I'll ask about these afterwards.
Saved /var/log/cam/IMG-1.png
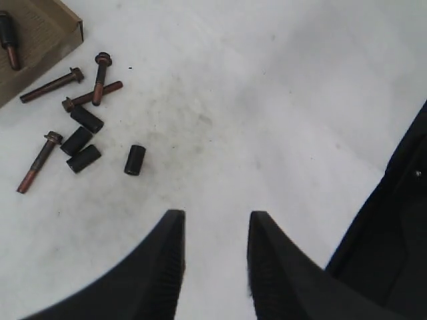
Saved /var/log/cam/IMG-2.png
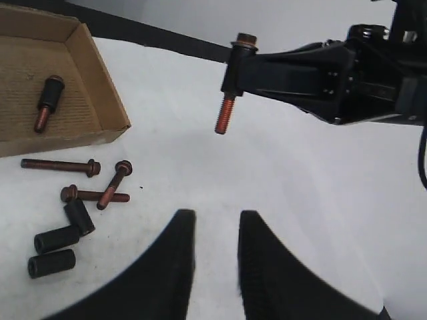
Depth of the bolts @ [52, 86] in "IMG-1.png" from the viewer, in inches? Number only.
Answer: 15.2
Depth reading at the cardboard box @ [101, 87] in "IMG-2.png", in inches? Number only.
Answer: 15.7
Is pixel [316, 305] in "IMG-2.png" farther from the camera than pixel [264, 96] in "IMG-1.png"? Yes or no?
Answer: No.
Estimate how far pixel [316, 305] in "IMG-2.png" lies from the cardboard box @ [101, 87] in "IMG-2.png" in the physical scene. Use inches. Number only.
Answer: 15.1
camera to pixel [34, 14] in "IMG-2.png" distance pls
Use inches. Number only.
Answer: 14.5
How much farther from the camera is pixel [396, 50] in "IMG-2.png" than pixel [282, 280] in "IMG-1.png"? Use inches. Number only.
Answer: 6.0
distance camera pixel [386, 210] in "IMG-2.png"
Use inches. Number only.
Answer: 27.0
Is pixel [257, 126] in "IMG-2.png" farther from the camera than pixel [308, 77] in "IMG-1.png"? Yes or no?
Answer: Yes.
